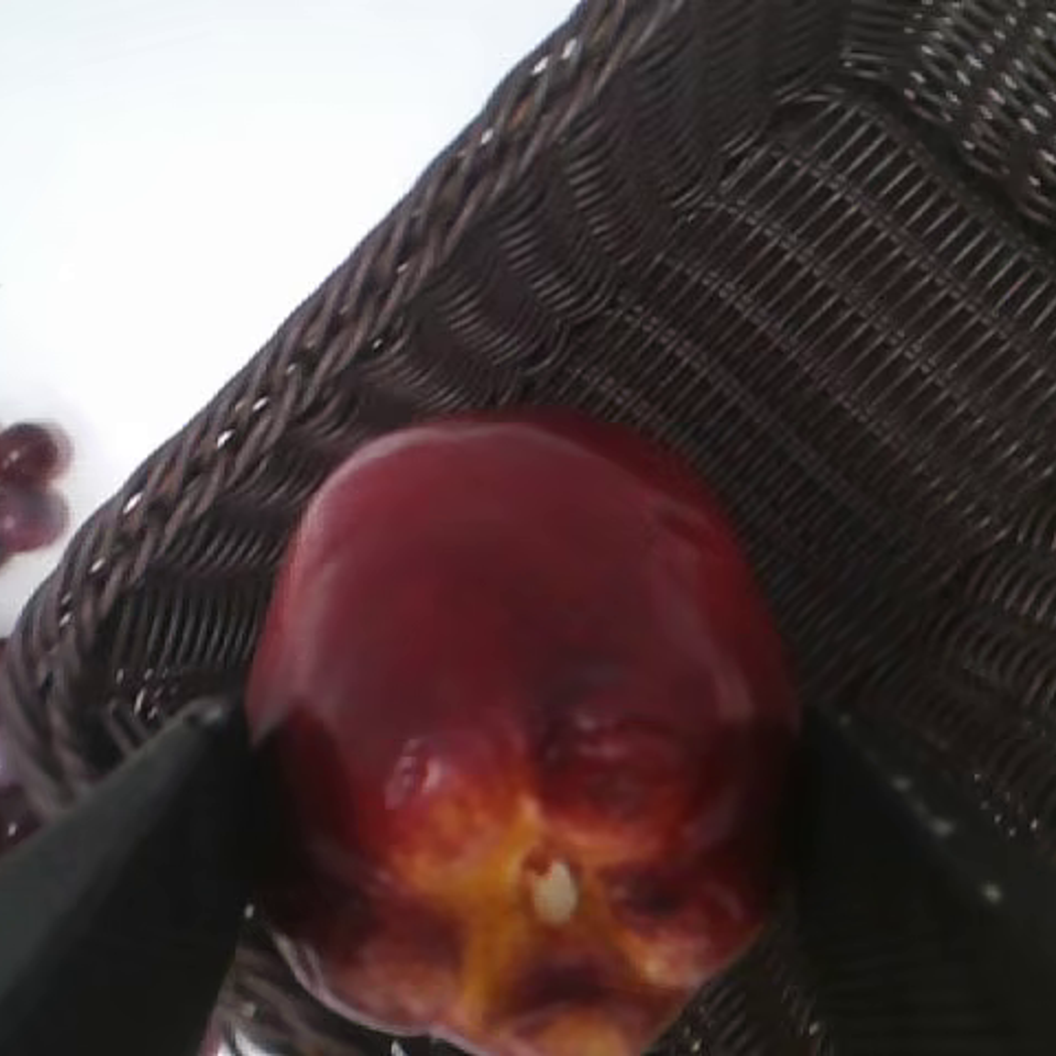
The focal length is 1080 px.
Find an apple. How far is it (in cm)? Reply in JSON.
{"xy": [522, 729], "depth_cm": 9.9}
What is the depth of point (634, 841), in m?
0.099
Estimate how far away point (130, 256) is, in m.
0.314
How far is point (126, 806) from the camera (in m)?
0.093
